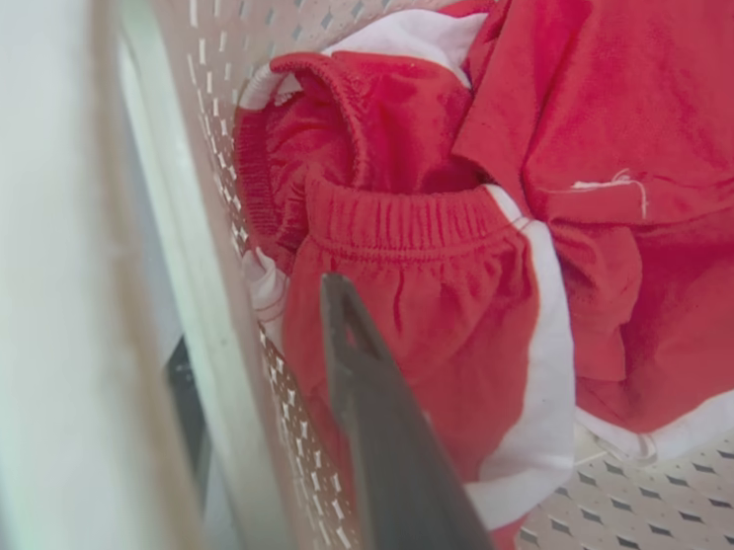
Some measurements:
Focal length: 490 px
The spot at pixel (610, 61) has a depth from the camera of 224 mm.
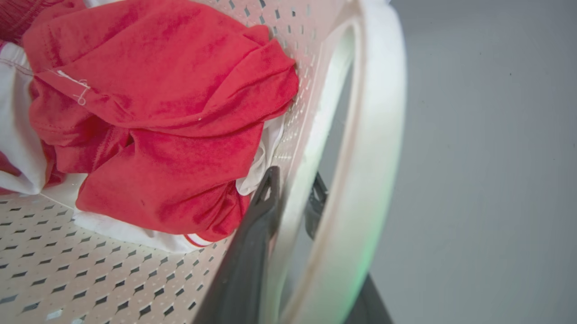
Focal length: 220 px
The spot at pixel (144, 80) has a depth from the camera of 179 mm.
